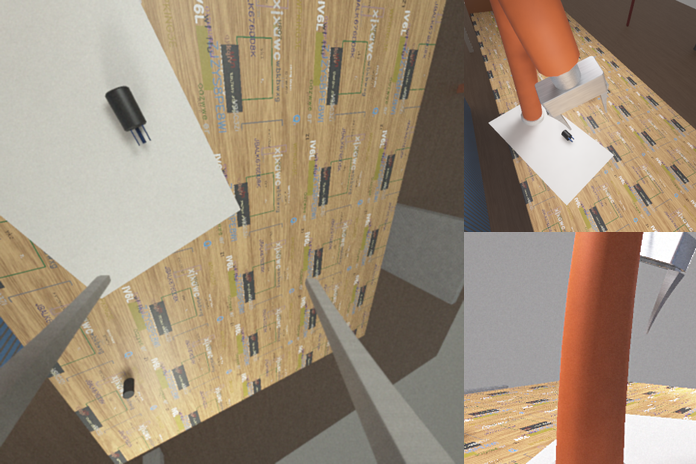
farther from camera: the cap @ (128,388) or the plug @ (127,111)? The cap.
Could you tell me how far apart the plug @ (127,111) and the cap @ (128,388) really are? 40.1 cm.
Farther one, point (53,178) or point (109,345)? Point (109,345).
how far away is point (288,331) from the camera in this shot 48.0 cm.
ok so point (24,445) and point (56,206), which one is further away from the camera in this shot Point (24,445).
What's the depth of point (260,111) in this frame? 27.7 cm.
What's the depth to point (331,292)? 49.0 cm.
